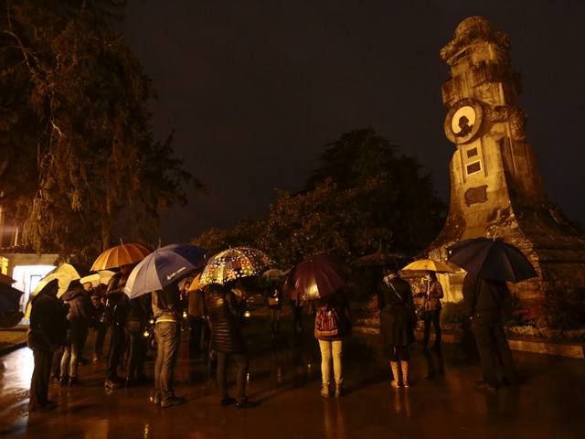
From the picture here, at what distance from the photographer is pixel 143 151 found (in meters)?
13.7

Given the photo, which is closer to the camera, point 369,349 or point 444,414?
point 444,414

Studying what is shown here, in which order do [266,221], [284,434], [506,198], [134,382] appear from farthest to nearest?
[266,221]
[506,198]
[134,382]
[284,434]

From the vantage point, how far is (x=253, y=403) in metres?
5.71

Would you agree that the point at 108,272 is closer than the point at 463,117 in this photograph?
Yes

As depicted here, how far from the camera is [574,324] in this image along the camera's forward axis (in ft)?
31.1

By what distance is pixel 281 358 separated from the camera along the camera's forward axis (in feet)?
30.9

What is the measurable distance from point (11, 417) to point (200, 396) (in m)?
2.44

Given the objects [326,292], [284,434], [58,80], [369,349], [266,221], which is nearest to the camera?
[284,434]

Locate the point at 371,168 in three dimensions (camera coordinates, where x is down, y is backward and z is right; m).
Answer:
(-3.65, -29.89, 5.71)

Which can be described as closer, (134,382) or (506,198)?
(134,382)

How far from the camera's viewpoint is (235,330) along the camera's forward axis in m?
5.51

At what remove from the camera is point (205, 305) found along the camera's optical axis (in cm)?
588

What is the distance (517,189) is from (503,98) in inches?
133

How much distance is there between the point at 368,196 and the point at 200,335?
17.6 meters

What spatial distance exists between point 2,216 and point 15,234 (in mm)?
11352

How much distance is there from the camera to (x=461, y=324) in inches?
431

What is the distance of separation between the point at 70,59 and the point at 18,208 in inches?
202

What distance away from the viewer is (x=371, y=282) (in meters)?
25.4

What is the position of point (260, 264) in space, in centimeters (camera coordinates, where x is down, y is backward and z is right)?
(63, -580, -43)

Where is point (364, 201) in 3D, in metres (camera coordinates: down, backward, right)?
(-1.11, -26.06, 4.52)

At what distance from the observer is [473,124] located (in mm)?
14778

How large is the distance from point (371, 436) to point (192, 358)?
6290mm
